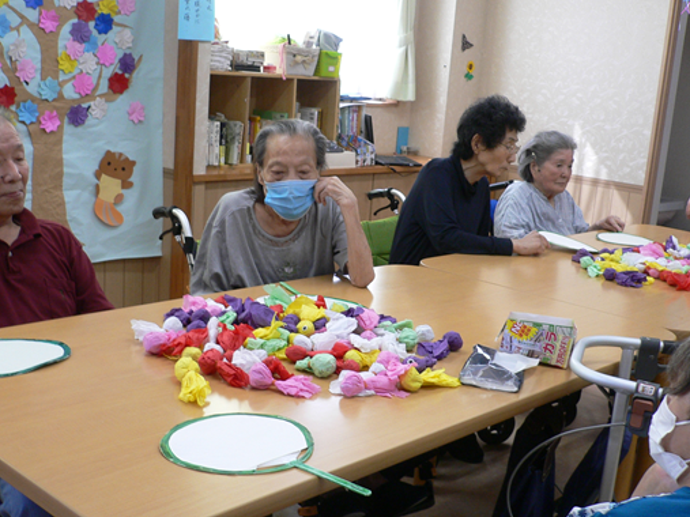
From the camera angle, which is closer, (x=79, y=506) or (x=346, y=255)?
(x=79, y=506)

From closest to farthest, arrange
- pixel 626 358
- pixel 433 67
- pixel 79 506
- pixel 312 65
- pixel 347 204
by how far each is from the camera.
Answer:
pixel 79 506 → pixel 626 358 → pixel 347 204 → pixel 312 65 → pixel 433 67

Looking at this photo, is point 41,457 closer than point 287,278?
Yes

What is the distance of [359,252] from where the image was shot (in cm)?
224

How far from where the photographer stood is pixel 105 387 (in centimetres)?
143

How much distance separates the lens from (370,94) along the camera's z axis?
5491mm

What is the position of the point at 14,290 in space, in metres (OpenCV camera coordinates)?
(-0.84, 0.08, 1.96)

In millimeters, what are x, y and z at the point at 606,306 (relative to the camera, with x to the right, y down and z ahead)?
(759, 141, 2253)

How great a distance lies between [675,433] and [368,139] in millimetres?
4377

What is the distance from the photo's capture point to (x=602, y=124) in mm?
5221

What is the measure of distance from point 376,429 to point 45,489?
540mm

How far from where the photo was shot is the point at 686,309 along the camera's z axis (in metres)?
2.29

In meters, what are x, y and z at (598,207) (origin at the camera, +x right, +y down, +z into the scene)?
(1.73, -0.35, 5.32)

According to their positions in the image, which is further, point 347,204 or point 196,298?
point 347,204

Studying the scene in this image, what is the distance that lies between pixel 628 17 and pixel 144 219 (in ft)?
10.8

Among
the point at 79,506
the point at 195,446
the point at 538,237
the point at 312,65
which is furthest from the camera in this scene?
the point at 312,65

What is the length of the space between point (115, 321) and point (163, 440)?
68cm

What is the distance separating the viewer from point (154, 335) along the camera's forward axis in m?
1.61

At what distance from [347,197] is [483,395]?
0.92m

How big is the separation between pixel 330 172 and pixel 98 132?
54.0 inches

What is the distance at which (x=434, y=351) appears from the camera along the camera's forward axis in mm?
1698

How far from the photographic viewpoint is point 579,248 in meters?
2.94

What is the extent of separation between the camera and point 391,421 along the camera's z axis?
4.47 feet
